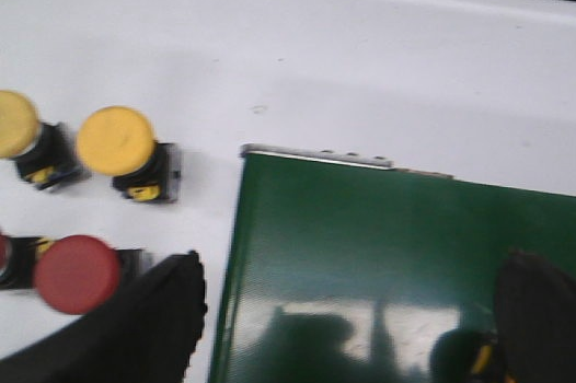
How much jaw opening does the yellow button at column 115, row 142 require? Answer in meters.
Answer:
It's about 0.038 m across.
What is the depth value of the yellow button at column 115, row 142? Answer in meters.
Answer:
Close to 0.271 m.
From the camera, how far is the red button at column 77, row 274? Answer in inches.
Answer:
9.9 in or so.
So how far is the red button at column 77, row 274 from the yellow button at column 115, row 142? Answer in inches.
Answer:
Roughly 2.6 in in a straight line.
